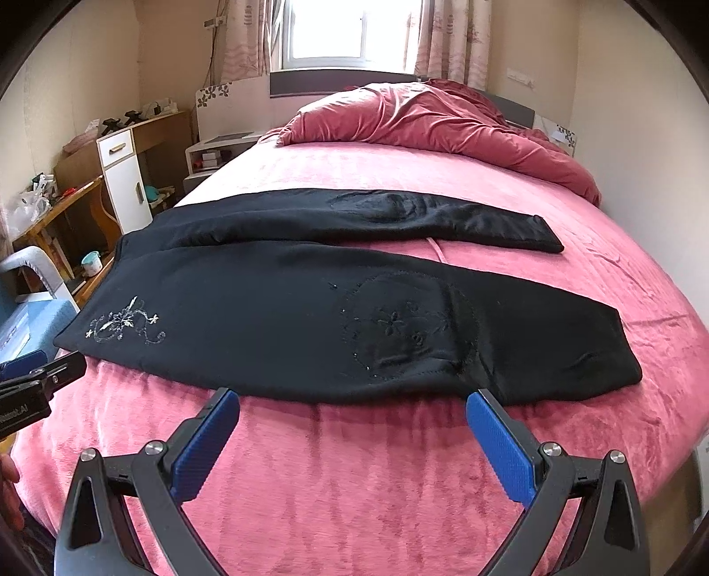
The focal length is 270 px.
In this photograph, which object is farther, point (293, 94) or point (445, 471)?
point (293, 94)

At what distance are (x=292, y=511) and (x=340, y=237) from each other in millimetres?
320

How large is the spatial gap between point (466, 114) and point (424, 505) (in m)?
1.504

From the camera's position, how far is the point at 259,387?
0.217 meters

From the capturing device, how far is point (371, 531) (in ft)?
0.478

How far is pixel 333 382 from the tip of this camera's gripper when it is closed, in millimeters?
99

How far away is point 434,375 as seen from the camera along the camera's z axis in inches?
8.82

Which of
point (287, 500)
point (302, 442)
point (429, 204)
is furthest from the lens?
point (429, 204)

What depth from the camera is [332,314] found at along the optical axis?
274mm

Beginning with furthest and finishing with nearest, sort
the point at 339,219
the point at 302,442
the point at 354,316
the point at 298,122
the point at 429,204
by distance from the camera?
the point at 298,122
the point at 429,204
the point at 339,219
the point at 354,316
the point at 302,442

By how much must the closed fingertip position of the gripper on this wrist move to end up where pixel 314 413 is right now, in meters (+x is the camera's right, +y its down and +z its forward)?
(-0.033, 0.050, 0.084)

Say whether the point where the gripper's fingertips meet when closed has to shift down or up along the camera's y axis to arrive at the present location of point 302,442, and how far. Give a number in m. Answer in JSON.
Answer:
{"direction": "down", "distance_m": 0.068}

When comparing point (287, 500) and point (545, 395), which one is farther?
point (545, 395)

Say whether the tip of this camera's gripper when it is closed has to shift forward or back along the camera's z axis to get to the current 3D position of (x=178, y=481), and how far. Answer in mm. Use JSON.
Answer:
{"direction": "back", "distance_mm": 75}

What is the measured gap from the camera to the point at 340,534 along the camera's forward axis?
144mm

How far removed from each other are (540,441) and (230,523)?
268 mm

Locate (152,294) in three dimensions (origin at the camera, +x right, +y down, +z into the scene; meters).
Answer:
(-0.260, -0.018, 0.284)

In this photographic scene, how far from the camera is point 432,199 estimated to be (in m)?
0.477

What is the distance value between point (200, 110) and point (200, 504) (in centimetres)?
215.9

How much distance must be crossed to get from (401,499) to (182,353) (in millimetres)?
236

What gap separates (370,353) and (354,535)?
158 mm

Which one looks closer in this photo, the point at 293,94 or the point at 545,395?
the point at 545,395

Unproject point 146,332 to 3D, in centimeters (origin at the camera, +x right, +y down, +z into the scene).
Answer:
(-23.5, 2.7, 24.4)

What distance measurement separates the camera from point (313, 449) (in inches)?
7.52

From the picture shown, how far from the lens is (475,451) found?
0.615 ft

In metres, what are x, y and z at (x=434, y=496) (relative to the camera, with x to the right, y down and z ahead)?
(0.061, 0.141, 0.164)

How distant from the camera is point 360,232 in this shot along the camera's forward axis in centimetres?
36.2
